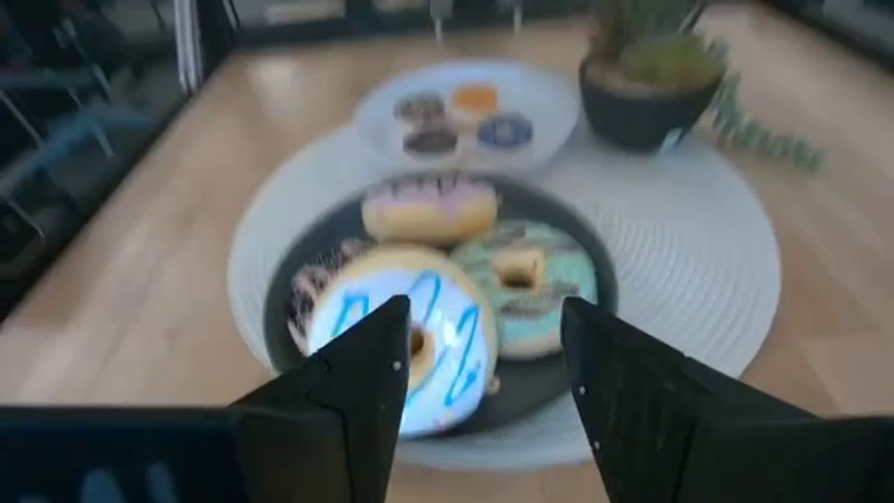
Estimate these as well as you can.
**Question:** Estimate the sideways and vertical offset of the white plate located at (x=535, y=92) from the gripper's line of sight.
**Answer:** I'd say 0.072 metres right and 0.045 metres up.

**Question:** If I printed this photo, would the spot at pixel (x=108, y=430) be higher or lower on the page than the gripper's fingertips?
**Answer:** The spot at pixel (x=108, y=430) is lower in the photo.

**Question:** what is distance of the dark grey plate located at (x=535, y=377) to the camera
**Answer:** I'd say 0.208 metres.

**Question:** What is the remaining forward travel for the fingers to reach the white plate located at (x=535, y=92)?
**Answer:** Roughly 0.346 metres ahead of the tips.

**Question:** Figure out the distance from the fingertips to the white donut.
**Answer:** 0.092 metres away.

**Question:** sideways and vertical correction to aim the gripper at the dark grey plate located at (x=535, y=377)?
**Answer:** 0.031 metres right and 0.072 metres down.

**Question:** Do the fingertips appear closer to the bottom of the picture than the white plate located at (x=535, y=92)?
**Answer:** Yes.

